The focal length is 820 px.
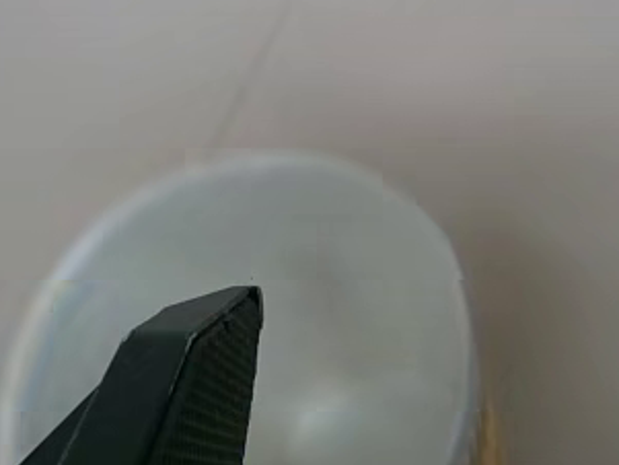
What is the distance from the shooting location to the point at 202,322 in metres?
0.08

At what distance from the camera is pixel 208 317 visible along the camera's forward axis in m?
0.08

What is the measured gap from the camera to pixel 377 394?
0.19 meters

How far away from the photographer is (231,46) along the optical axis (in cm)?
26.6

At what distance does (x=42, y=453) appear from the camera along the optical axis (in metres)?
0.07

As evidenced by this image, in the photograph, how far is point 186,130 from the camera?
0.845ft

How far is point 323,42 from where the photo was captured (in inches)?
10.02

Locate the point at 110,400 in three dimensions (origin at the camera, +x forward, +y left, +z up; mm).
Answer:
(71, 17, -14)

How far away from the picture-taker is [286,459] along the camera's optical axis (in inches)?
7.59

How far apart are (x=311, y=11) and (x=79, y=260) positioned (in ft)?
0.47

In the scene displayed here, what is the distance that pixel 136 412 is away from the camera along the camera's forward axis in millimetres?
69

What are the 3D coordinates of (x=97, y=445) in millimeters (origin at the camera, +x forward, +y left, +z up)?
(66, 17, -17)

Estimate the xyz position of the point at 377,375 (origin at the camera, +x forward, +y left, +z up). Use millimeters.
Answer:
(190, -16, -34)
